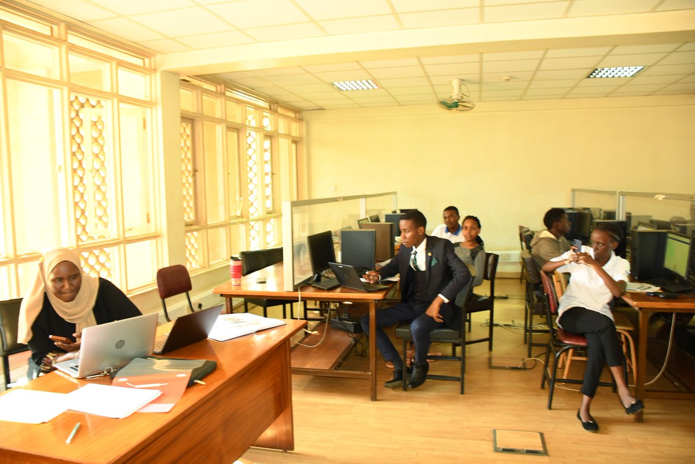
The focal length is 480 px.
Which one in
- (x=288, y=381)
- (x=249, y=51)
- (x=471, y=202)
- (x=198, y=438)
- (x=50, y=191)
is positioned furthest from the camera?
(x=471, y=202)

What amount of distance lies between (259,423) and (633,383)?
9.52ft

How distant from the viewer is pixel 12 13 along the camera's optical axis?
11.8ft

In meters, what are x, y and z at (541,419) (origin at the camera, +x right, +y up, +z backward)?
(1.27, -1.22, -3.12)

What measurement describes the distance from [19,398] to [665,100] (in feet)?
30.3

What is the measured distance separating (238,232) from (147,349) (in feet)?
16.6

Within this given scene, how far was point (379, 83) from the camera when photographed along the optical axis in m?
6.76

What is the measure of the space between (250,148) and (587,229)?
4895 millimetres

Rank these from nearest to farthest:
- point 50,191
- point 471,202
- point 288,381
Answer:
1. point 288,381
2. point 50,191
3. point 471,202

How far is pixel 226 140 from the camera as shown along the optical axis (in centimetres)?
653

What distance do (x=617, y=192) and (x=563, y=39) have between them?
2.18 m

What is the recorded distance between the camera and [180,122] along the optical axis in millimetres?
5410

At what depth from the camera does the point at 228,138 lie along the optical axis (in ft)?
22.1

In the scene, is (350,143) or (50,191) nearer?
(50,191)

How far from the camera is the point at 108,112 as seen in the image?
14.7 feet

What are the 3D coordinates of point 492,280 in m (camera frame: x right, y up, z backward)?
(1.32, -0.44, -4.33)

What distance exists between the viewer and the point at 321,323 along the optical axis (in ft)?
15.7

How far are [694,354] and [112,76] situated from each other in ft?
18.2

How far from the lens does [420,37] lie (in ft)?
14.7

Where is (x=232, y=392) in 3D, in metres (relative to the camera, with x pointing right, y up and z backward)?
(-0.51, -0.72, -2.12)

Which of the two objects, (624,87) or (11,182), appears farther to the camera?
(624,87)

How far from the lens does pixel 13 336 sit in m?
2.66

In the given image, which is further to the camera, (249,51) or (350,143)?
(350,143)
